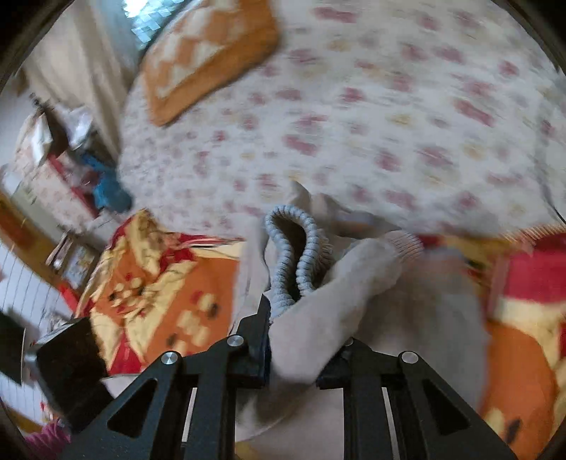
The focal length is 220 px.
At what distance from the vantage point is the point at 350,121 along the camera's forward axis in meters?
0.261

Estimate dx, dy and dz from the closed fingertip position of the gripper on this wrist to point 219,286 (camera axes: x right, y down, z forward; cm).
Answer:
(-12.9, 4.7, 26.6)

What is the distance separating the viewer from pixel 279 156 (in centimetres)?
33.4

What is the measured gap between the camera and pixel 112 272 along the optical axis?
55.8 centimetres

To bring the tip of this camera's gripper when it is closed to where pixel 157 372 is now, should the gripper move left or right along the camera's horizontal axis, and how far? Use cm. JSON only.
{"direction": "left", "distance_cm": 4.6}

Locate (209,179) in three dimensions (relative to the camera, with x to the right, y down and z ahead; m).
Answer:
(-0.170, -0.138, 0.443)

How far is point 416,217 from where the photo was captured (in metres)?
0.260

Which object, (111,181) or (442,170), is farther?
(111,181)

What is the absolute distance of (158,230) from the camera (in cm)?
65.4

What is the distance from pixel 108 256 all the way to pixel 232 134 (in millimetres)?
659

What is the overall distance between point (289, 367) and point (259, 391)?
19 millimetres

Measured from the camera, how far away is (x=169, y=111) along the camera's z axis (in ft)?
1.259

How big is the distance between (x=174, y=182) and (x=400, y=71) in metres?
0.577

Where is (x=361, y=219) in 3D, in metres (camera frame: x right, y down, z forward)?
(0.100, -0.031, 0.280)

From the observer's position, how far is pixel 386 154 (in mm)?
247

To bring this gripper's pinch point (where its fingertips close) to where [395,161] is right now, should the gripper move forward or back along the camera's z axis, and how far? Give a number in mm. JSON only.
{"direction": "forward", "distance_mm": 115}

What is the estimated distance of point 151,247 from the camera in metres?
0.611

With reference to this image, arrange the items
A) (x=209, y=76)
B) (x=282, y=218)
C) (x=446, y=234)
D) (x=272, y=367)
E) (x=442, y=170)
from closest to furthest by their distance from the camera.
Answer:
1. (x=272, y=367)
2. (x=282, y=218)
3. (x=442, y=170)
4. (x=446, y=234)
5. (x=209, y=76)

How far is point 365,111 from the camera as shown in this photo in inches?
9.68

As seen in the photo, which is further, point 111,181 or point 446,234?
point 111,181

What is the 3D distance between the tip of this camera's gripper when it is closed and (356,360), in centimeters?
6.7

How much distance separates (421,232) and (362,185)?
109mm

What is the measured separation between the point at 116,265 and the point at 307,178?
2.238 feet

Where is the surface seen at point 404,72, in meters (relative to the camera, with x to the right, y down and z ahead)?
(0.158, -0.228, 0.193)

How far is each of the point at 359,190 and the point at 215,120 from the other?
12.23 inches

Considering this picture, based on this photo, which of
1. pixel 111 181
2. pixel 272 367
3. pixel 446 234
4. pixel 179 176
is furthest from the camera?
pixel 111 181

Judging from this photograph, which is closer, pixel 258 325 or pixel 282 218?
pixel 258 325
